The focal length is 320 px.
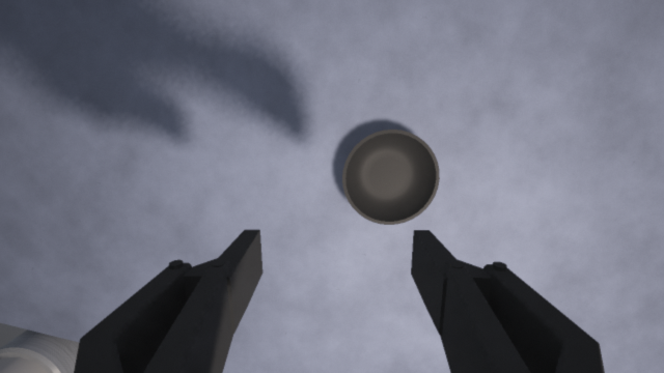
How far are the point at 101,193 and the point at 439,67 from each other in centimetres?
33.5

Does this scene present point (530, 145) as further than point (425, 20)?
Yes

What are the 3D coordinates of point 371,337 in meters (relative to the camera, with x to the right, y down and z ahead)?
(0.042, 0.159, 0.331)

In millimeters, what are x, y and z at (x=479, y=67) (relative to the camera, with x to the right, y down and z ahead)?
(129, -104, 276)

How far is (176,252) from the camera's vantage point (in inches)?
12.37

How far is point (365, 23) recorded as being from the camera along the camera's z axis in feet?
0.884

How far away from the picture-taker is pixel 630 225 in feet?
0.996

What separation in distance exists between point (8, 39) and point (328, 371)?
435mm

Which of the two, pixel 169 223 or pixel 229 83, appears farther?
pixel 169 223

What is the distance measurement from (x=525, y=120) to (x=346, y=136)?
0.162 m

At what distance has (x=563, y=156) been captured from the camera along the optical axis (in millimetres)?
291

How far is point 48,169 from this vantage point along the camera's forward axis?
298mm

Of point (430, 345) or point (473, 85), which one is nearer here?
point (473, 85)

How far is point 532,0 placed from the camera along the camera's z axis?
0.264m

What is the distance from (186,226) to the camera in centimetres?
30.8

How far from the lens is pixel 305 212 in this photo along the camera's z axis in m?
0.304

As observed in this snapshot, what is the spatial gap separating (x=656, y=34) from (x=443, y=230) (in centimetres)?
24.4
